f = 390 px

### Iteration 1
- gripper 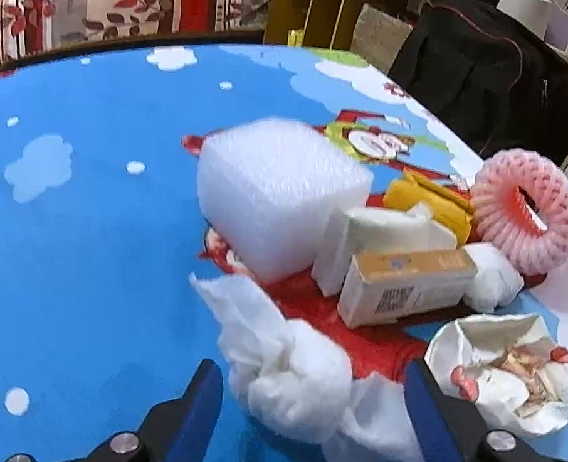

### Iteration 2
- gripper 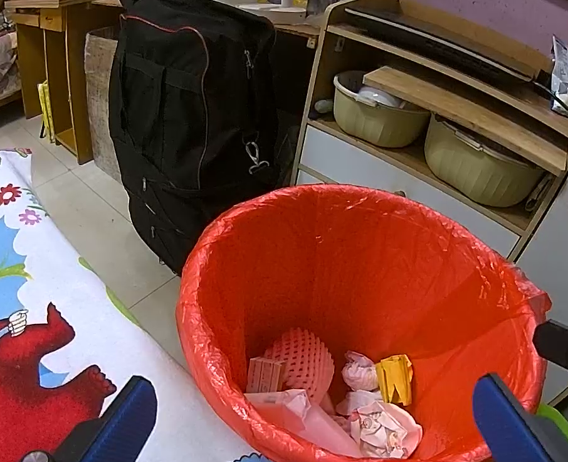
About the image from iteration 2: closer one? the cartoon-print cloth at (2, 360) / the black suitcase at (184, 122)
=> the cartoon-print cloth
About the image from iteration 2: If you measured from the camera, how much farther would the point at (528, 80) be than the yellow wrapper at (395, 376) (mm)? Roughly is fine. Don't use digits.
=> one hundred nine millimetres
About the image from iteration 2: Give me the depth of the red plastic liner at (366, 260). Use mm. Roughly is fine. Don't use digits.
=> three hundred seventy-eight millimetres
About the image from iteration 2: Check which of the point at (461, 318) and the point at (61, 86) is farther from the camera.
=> the point at (61, 86)
